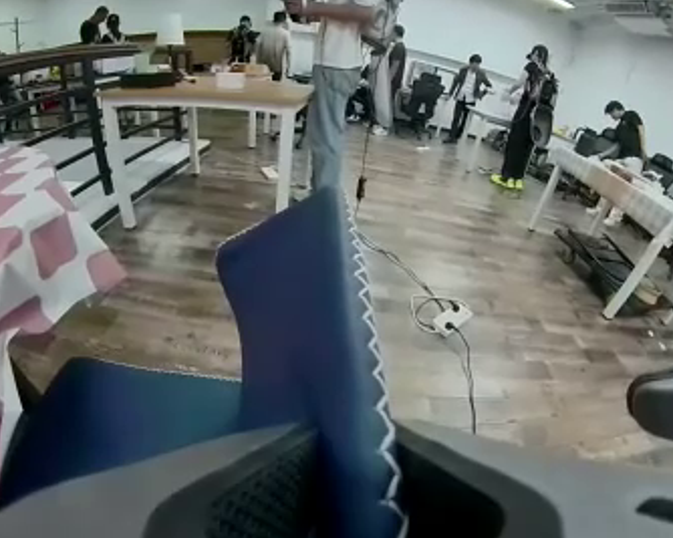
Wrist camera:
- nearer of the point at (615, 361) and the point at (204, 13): point at (615, 361)
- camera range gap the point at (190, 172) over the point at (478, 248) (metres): 0.34
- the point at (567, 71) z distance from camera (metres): 4.65
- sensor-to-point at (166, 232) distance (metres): 1.57
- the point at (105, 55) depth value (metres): 1.33
